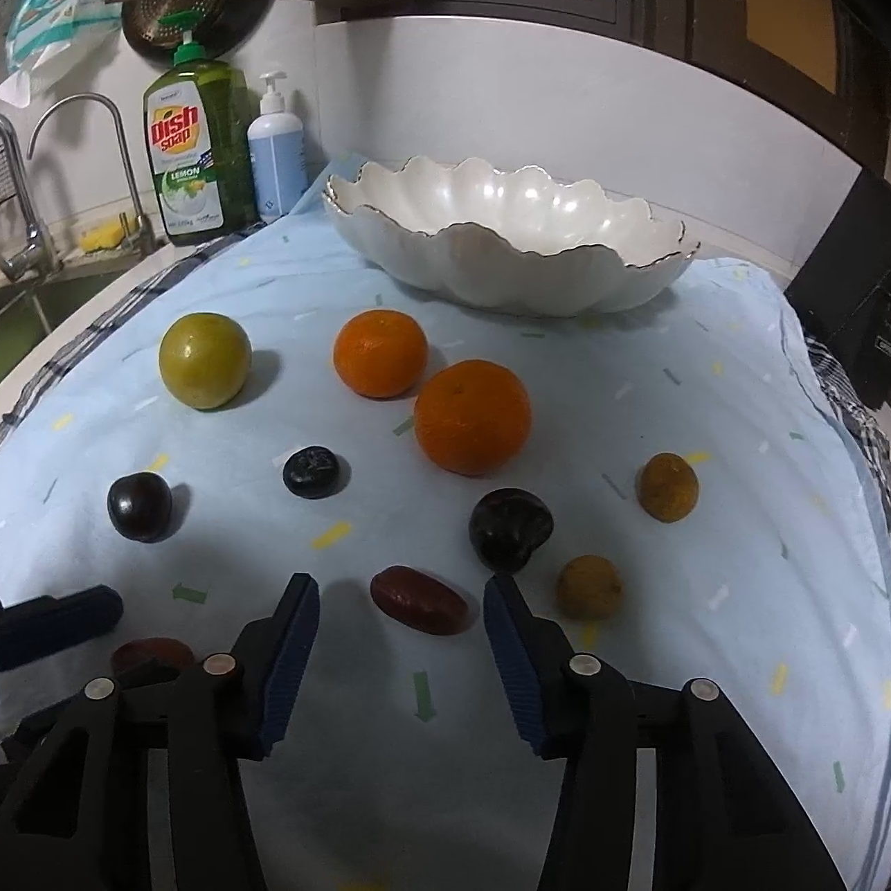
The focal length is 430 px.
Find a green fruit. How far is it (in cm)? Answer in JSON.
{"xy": [205, 354], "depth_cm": 17.6}
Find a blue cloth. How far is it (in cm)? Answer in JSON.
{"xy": [724, 595], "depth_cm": 12.8}
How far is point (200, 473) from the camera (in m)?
0.17
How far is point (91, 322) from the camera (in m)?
0.29
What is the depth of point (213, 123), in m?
0.29
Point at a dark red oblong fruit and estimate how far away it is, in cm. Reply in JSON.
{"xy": [404, 592], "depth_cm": 12.6}
